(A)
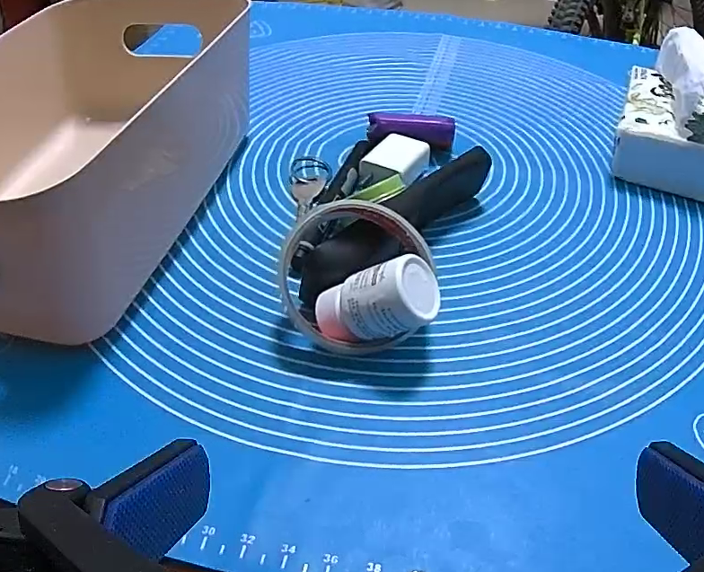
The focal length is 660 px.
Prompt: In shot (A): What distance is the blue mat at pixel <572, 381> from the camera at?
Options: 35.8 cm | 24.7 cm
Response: 35.8 cm

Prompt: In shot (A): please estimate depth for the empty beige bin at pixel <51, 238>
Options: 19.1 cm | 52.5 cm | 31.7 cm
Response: 31.7 cm

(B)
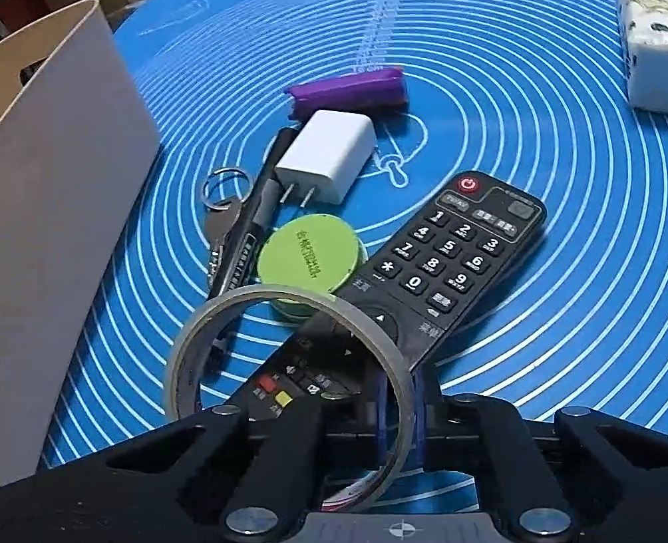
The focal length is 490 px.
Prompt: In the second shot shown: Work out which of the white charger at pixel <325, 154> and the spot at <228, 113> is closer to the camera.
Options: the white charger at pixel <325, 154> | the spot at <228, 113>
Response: the white charger at pixel <325, 154>

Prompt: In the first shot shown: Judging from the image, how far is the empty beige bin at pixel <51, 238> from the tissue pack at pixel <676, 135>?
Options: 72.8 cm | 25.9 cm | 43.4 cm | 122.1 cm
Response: 43.4 cm

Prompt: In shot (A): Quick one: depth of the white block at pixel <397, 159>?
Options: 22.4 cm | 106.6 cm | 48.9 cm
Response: 48.9 cm

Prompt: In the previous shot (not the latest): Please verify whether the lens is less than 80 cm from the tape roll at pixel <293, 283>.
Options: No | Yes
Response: Yes

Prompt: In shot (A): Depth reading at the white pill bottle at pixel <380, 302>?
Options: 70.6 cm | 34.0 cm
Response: 34.0 cm

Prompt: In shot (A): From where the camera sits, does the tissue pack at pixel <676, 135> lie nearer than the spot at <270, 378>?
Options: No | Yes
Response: No

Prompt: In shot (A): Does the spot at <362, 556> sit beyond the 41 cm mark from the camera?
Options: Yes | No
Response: No

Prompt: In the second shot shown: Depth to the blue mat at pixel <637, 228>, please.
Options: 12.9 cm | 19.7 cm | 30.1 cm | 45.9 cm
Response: 19.7 cm

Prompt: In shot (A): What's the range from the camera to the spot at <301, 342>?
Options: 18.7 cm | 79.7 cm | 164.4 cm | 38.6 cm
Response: 38.6 cm

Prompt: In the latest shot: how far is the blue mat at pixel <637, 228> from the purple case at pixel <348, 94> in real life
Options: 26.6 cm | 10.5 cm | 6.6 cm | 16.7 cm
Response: 16.7 cm

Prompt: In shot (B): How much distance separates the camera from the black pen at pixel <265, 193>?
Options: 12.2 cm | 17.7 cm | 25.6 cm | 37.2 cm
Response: 25.6 cm

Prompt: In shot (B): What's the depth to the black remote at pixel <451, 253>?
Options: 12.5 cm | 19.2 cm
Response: 19.2 cm

